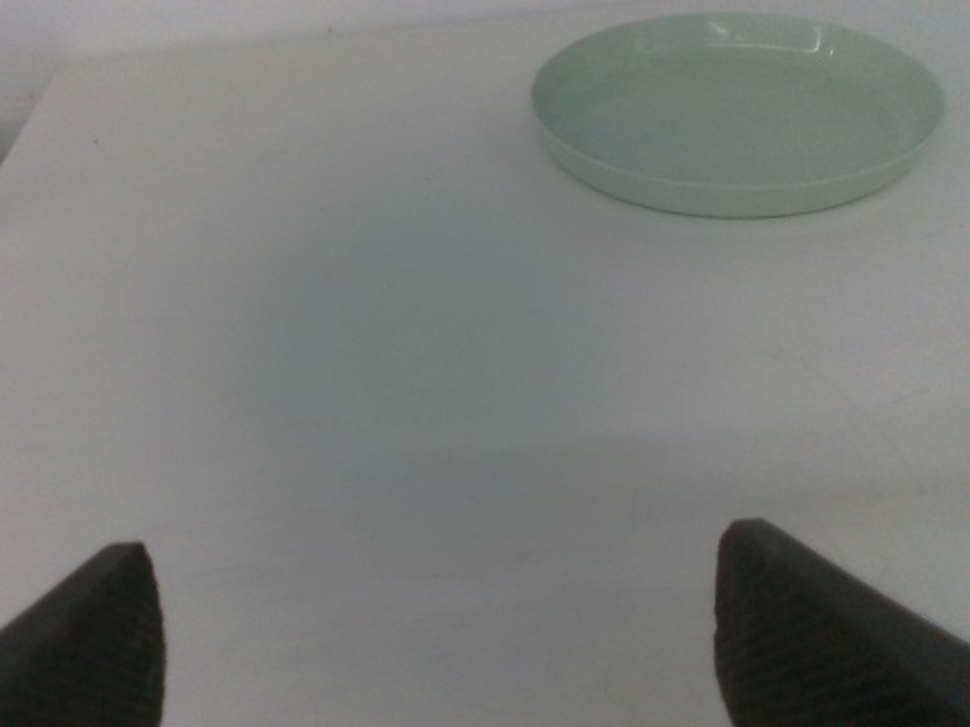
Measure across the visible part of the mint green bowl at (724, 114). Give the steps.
True size ≈ 17.9 cm
Edge pixels: (538, 116), (940, 116)
Size in pixels = 940 - 538 = 402 px
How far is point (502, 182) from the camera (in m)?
0.42
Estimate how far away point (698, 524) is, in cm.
26.1
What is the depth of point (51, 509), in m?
0.29
